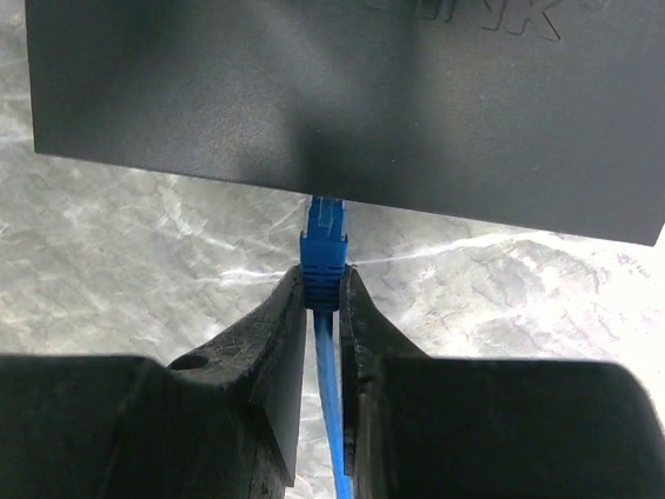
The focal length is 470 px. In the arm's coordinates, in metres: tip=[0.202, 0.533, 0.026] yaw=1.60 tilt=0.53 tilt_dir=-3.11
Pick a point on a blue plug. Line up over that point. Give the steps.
Blue plug: pixel (321, 250)
Spot straight below the gripper: (323, 269)
Offset right in the picture ≈ 0.001 m
Offset up in the picture ≈ 0.016 m
Picture right, in the arm's axes = (cos(yaw), sin(yaw)) = (cos(1.60), sin(1.60)) = (-0.029, 1.000)
Picture up, in the arm's axes = (-sin(yaw), cos(yaw)) = (-1.000, -0.029)
Move = offset right × picture right + offset up × picture up = 0.001 × (-0.029, 1.000) + 0.016 × (-1.000, -0.029) = (-0.016, 0.001) m
New position = tip + move = (0.202, 0.533) + (-0.016, 0.001) = (0.186, 0.534) m
Length of the move = √((-0.016)² + 0.001²) = 0.016 m
Lined up to begin with (within 0.02 m)? 0.016 < 0.02, so yes
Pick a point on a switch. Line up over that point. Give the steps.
Switch: pixel (353, 71)
Spot straight below the gripper: (323, 269)
Offset right in the picture ≈ 0.010 m
Offset up in the picture ≈ 0.064 m
Picture right, in the arm's axes = (cos(yaw), sin(yaw)) = (cos(1.60), sin(1.60)) = (-0.029, 1.000)
Picture up, in the arm's axes = (-sin(yaw), cos(yaw)) = (-1.000, -0.029)
Move = offset right × picture right + offset up × picture up = 0.010 × (-0.029, 1.000) + 0.064 × (-1.000, -0.029) = (-0.064, 0.008) m
New position = tip + move = (0.202, 0.533) + (-0.064, 0.008) = (0.138, 0.541) m
Length of the move = √((-0.064)² + 0.008²) = 0.064 m
Lined up to begin with (within 0.02 m)? 0.064 ≥ 0.02, so no
